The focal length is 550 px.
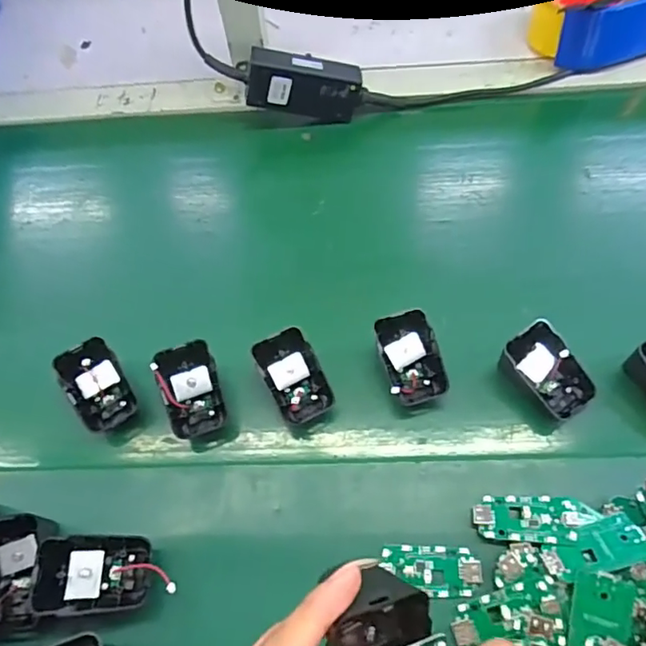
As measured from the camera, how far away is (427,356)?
419 millimetres

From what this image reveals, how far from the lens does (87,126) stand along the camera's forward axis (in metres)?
0.64

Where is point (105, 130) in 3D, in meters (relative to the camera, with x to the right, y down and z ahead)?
(-0.256, -0.226, 0.641)

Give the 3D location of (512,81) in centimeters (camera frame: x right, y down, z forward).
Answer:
(20.6, -26.4, 59.5)

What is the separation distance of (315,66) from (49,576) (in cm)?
49.2

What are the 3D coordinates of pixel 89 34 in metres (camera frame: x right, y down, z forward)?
(-0.311, -0.384, 0.727)

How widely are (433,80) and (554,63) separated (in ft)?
0.43

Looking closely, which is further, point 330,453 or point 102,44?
point 102,44

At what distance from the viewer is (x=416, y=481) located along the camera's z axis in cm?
38.5

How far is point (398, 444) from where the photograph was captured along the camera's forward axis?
16.12 inches

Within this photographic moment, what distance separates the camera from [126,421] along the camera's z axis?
0.42 m

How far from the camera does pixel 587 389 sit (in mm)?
403

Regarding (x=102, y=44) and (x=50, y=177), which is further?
(x=102, y=44)

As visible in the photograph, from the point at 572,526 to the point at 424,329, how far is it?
0.544ft

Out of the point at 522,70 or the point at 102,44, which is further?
the point at 102,44

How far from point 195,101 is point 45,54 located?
246mm

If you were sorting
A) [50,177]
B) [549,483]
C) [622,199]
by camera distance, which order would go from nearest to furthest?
1. [549,483]
2. [622,199]
3. [50,177]

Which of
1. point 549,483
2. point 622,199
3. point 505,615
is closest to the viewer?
point 505,615

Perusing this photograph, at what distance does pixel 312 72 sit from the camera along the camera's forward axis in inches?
21.49

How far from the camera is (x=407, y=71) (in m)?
0.62

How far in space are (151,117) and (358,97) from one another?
0.25 meters

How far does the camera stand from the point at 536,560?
0.34m

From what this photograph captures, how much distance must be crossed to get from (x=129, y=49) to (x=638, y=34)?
1.962 feet
